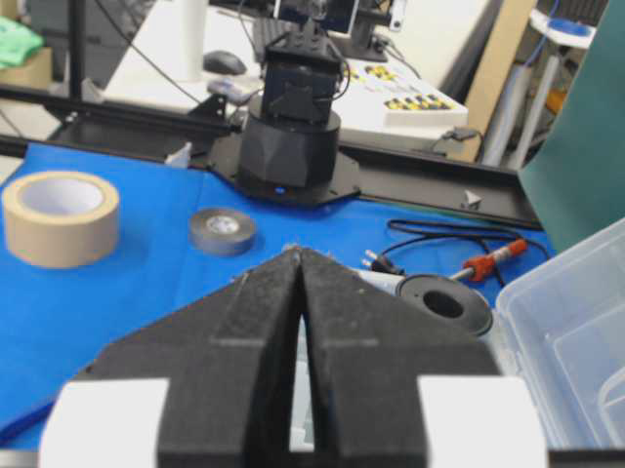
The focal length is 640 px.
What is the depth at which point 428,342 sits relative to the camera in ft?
0.305

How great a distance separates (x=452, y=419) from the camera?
77 mm

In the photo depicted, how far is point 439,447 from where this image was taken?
7.6 centimetres

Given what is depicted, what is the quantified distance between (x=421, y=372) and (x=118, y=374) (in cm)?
4.0

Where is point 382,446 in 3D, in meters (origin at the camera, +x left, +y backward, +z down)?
(-0.009, -0.074, 0.024)

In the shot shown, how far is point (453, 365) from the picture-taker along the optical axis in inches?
3.34

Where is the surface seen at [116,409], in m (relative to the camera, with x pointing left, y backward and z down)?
(0.024, -0.078, 0.020)

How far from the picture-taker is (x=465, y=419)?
77mm

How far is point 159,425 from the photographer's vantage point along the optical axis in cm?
7.7

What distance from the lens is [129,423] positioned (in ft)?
0.254

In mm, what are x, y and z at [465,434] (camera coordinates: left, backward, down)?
(-19, -76, 23)

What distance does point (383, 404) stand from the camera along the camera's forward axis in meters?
0.078

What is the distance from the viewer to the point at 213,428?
77 mm
